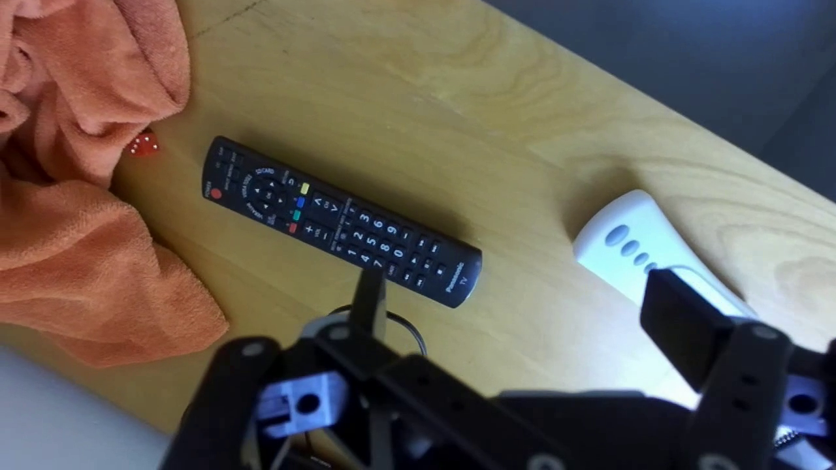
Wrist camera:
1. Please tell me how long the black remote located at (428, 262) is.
about 212 mm
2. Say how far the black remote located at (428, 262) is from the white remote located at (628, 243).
about 132 mm
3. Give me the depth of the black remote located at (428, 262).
about 338 mm
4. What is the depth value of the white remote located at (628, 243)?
about 304 mm
